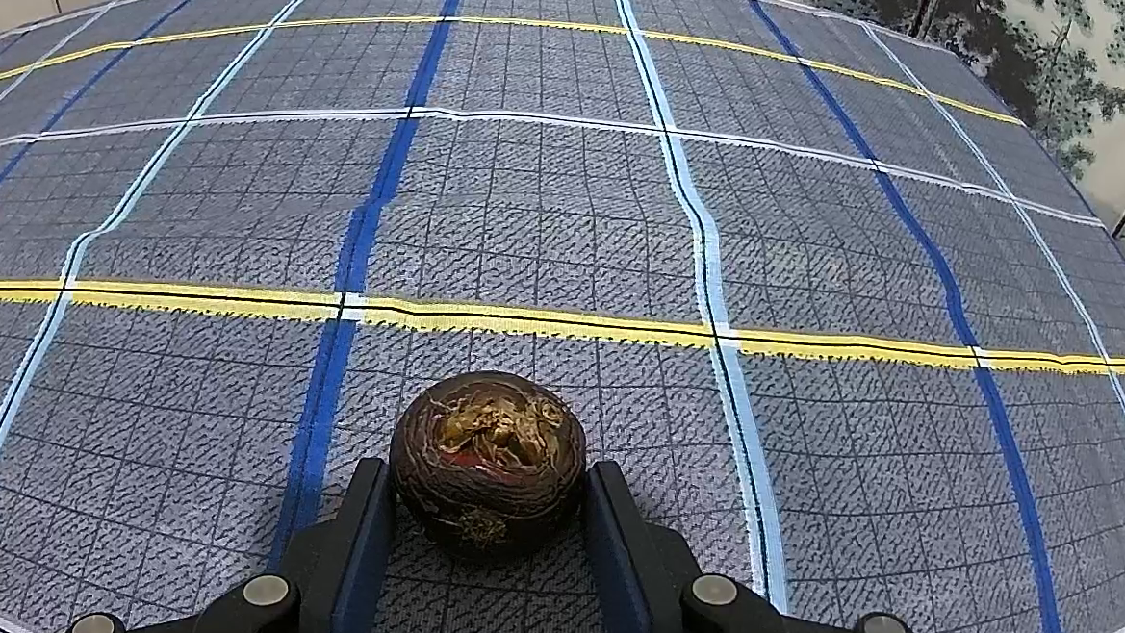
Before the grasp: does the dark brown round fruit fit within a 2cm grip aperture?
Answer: No.
